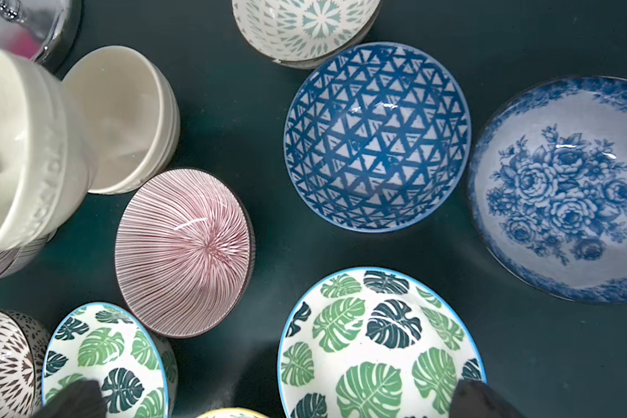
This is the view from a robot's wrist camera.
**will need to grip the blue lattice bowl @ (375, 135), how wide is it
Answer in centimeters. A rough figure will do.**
It's about 12 cm across.

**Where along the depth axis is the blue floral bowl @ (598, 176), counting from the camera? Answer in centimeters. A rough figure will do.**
24 cm or so.

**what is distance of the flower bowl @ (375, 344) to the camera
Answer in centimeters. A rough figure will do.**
Somewhere near 27 cm.

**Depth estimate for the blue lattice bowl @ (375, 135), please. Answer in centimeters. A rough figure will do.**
Roughly 27 cm.

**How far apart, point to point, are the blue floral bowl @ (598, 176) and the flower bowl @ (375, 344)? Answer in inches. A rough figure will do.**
About 7 in.

